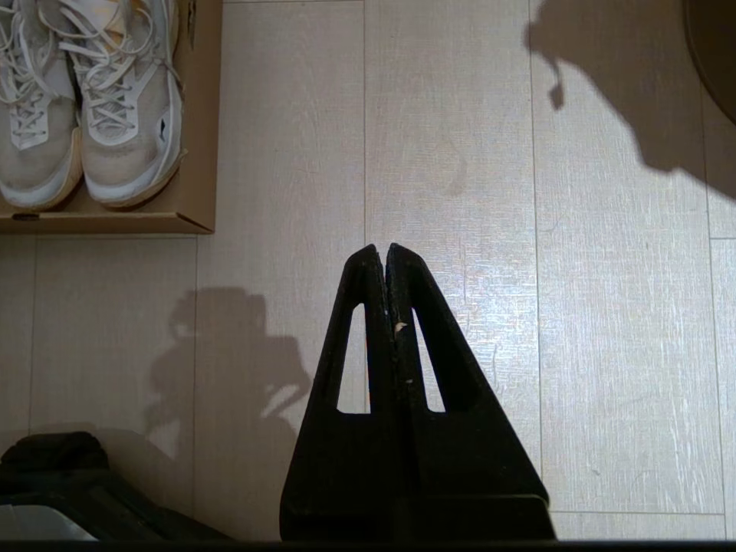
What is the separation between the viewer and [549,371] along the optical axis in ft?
1.975

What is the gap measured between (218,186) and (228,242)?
0.235ft

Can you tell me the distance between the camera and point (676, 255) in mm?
614

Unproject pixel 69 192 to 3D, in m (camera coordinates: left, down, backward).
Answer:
(0.359, -0.101, -0.574)

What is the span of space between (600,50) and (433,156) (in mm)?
247

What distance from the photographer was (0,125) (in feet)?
1.824

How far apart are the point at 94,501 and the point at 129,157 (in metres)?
0.368

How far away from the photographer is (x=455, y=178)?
2.012 ft

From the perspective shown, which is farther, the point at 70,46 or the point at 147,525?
the point at 70,46

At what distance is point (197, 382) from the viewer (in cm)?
59.2

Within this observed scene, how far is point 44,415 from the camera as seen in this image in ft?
1.921

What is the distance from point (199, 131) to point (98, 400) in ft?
1.144

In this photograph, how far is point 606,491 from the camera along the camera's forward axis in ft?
1.953

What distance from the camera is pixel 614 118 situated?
0.621 m

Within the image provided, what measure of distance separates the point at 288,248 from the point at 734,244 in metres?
0.542

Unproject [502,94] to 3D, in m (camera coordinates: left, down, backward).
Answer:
(-0.166, -0.226, -0.620)

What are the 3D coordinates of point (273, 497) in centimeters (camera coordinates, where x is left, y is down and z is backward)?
(11.4, 26.5, -58.5)

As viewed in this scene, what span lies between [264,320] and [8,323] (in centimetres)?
32.4

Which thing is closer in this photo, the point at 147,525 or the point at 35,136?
the point at 147,525

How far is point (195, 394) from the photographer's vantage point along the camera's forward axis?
0.591 metres

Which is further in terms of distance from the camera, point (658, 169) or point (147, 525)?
point (658, 169)
